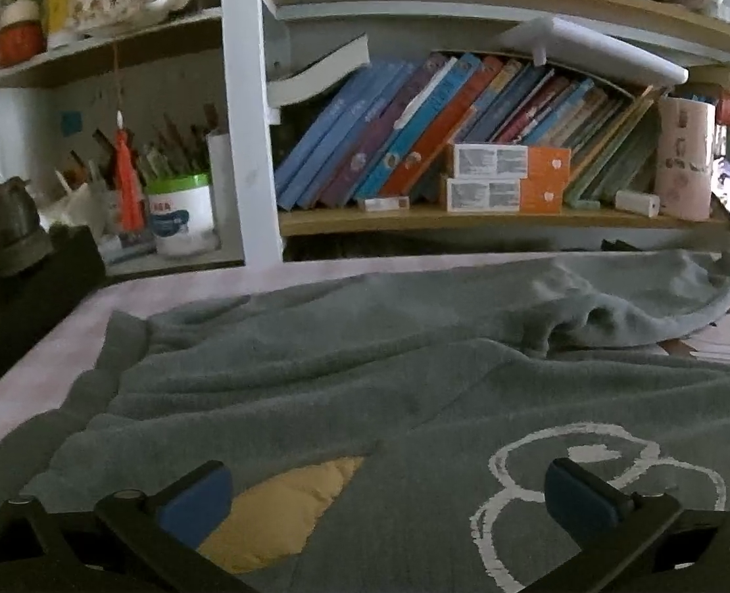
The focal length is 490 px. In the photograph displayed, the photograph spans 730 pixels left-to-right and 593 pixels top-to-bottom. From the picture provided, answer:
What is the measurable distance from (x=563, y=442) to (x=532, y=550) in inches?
2.76

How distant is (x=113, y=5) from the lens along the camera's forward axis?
416mm

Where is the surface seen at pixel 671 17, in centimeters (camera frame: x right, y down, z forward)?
(38.0, -37.2, 46.5)

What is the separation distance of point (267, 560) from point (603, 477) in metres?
0.143

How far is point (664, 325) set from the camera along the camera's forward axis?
29.7 cm

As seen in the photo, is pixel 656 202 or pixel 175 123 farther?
pixel 175 123

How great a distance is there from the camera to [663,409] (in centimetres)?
22.2

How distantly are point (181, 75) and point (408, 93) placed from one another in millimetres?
407

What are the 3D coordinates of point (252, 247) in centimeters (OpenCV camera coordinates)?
(-12.3, -5.4, 52.5)

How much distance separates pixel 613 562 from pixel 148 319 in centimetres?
31.2

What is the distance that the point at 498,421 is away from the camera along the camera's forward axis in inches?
8.91

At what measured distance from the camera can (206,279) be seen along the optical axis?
1.624ft

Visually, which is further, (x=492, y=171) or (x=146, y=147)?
(x=146, y=147)

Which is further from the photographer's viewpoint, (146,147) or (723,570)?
(146,147)

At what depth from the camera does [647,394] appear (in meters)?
0.234

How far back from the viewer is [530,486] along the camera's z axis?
0.608ft

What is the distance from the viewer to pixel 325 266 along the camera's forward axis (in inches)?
19.93

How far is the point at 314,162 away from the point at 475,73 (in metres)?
0.229

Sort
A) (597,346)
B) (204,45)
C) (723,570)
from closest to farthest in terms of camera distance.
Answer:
(723,570) → (597,346) → (204,45)

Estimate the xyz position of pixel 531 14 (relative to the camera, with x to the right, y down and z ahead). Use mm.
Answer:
(216, -390, 561)

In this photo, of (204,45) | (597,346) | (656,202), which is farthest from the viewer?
(204,45)

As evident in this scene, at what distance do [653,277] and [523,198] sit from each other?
193 millimetres

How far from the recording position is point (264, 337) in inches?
11.36
